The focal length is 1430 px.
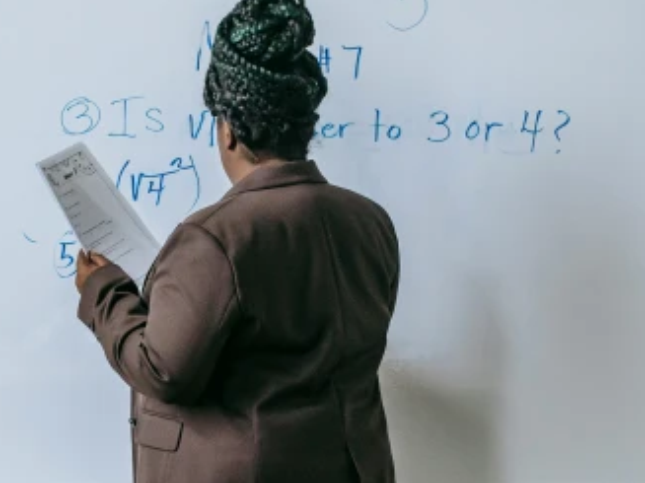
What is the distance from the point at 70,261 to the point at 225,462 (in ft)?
2.28

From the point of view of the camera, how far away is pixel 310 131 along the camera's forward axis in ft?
6.58

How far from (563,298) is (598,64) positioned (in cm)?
41

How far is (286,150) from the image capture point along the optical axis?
6.53 ft

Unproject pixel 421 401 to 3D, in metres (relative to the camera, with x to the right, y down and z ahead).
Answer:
(0.17, 0.28, 2.52)

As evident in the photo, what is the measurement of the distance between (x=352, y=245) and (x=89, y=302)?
0.40m

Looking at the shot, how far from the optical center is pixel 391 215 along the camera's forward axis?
2.50 metres

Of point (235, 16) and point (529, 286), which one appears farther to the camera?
point (529, 286)

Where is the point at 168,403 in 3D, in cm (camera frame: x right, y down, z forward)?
(-21, 22, 195)

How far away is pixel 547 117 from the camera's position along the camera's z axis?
251 centimetres

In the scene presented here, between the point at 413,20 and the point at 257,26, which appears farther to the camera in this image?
the point at 413,20

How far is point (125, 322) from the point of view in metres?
1.98

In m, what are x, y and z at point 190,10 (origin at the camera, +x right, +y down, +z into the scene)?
(-0.23, -0.39, 2.47)

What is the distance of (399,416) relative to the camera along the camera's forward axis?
252 cm

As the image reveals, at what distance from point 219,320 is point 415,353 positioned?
0.73 metres

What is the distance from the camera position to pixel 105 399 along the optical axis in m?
2.50

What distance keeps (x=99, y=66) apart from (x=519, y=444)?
0.99 metres

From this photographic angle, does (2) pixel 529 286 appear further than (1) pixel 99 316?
Yes

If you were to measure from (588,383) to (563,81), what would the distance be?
53 centimetres

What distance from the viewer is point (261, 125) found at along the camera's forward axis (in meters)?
1.96

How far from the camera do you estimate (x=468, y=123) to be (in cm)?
251
